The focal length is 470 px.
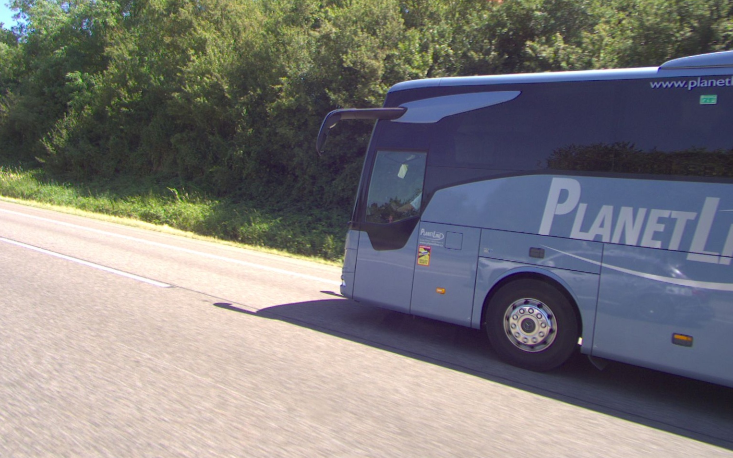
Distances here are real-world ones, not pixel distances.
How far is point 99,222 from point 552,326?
19.2 m

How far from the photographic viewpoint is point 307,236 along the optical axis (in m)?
18.4

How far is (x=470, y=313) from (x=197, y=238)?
46.2 feet

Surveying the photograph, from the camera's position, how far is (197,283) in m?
8.35

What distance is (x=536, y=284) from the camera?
547 cm

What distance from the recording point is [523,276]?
5.54 meters

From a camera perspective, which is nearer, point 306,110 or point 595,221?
point 595,221

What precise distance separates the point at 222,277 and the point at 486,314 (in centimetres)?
564

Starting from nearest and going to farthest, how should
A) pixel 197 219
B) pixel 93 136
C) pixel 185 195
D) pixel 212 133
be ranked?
pixel 197 219 → pixel 185 195 → pixel 212 133 → pixel 93 136

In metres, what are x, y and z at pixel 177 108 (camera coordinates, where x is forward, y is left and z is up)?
(26.22, 10.58, 6.50)

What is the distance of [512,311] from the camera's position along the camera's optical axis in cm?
559

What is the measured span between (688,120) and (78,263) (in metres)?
9.72

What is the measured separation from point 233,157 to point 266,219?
5643 millimetres

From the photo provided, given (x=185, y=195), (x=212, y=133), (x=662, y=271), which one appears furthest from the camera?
(x=212, y=133)

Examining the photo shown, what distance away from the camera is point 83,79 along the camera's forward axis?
32.8m

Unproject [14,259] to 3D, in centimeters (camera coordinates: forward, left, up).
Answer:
(851, 637, -52)

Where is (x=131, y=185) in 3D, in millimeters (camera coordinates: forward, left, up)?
(28102, 14066, 2504)

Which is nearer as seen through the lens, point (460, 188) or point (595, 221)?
point (595, 221)

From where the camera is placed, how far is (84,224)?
57.8 ft

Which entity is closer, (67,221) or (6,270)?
(6,270)

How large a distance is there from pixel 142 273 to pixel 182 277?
2.31 feet

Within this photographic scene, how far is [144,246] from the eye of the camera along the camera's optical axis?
520 inches

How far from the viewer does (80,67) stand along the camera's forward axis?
114 feet
